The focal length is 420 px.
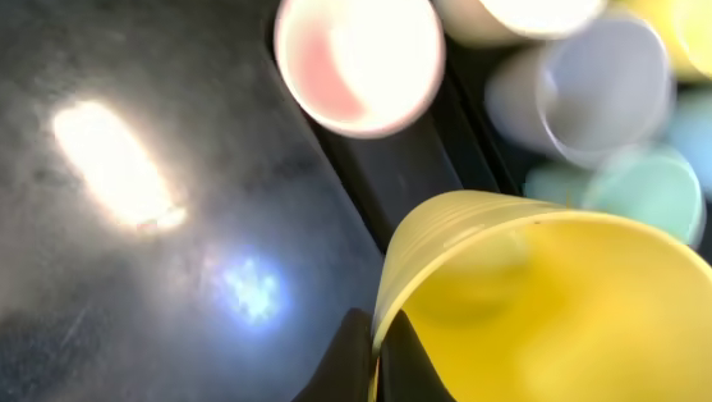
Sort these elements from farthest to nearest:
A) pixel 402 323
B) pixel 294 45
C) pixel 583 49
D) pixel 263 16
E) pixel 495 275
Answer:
pixel 263 16, pixel 583 49, pixel 294 45, pixel 495 275, pixel 402 323

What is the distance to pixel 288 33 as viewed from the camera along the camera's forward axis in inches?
7.07

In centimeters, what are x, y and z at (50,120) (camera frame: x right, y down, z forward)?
(-18.3, -4.8, 24.5)

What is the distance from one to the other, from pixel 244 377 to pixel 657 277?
10.59 inches

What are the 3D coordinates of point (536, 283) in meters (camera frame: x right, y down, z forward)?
(0.061, 0.028, 0.140)

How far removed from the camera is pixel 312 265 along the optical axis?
29.1 centimetres

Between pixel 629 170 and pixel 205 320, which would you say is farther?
pixel 205 320

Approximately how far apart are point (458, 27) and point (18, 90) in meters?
0.258

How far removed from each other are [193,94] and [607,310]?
245mm

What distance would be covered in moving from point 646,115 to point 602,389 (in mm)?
178

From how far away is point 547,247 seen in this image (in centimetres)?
13.4

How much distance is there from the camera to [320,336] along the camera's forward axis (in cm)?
29.9

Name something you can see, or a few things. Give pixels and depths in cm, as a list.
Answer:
- pinkish-white cup (361, 53): 19.8 cm
- yellow cup (566, 324): 12.8 cm

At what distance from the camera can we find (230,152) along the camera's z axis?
0.269 m

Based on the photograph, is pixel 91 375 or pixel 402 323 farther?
pixel 91 375

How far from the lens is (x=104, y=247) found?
0.855 feet

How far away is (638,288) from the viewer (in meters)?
0.104

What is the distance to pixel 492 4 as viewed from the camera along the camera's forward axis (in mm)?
192
